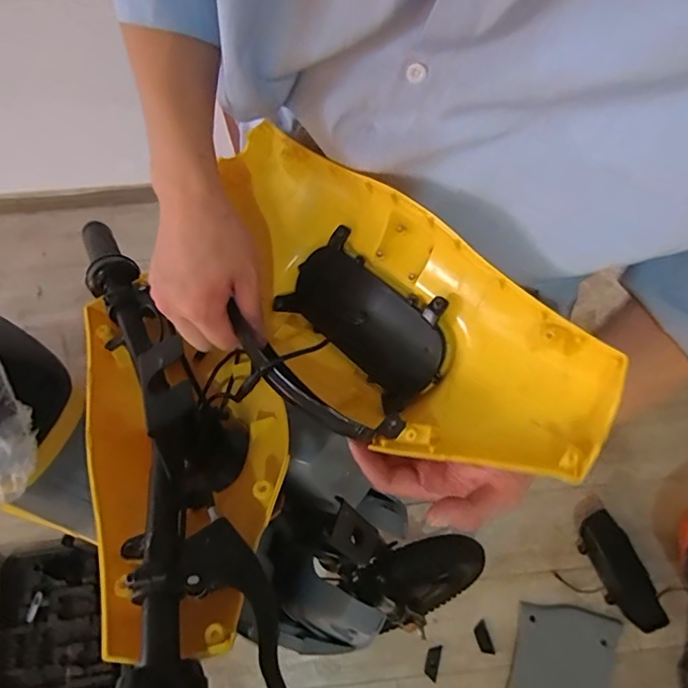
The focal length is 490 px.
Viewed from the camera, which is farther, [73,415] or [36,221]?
[36,221]

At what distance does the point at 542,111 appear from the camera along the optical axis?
11.30 inches

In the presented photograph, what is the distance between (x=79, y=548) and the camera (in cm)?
122.4

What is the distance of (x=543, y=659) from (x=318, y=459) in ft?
3.264

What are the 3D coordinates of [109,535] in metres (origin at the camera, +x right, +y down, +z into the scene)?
(-0.169, 0.138, 0.351)

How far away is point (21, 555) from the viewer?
120.3 cm

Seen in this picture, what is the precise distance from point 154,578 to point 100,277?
35.0 cm

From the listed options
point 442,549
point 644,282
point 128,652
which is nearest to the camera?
point 128,652

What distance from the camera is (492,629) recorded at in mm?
1191

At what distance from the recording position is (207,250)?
36.1 cm

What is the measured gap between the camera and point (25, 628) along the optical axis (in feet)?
3.799

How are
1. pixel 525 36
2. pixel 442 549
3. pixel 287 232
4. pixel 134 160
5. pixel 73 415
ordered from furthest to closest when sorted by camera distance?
pixel 134 160 > pixel 442 549 > pixel 73 415 > pixel 287 232 > pixel 525 36

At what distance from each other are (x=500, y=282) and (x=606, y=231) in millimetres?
68

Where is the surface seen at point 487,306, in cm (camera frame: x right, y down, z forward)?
(10.1, -2.7, 34.2)

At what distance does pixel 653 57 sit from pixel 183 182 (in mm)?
292

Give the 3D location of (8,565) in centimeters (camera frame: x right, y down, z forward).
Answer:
(-81.5, 53.7, 118.5)

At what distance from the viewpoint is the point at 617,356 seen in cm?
28.5

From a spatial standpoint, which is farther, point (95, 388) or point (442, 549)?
point (442, 549)

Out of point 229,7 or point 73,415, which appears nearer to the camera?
point 229,7

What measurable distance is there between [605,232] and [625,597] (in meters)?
1.285

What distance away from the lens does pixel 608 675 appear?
1.165 meters

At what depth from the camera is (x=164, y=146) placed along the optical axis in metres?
0.347

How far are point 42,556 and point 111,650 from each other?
1142mm
